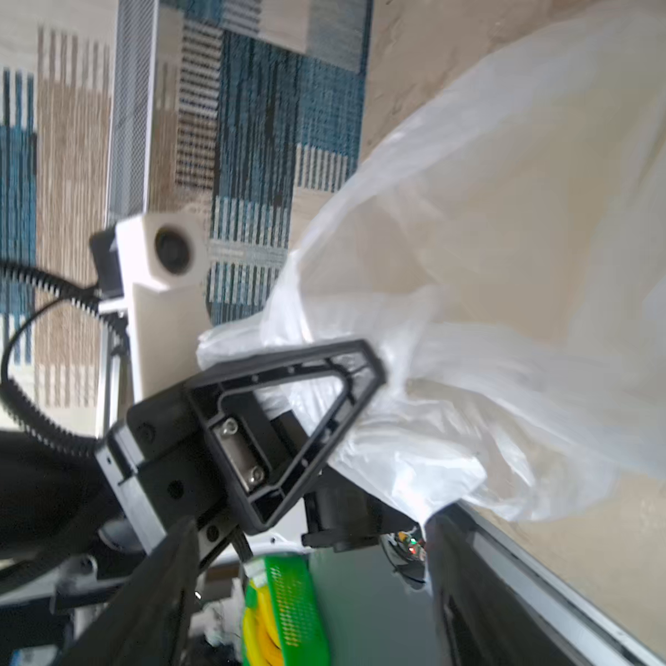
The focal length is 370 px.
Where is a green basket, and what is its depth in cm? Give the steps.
Pixel: (294, 588)
Opposite edges: (275, 615), (316, 607)
Size in pixels = √((316 - 275)² + (615 - 607)²) = 42 px
True size ≈ 8.4 cm
Depth = focal length · true size / size in pixels = 370 · 8.4 / 42 = 74.0 cm
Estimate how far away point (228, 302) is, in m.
0.69
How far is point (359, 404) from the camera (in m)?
0.13
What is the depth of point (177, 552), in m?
0.08
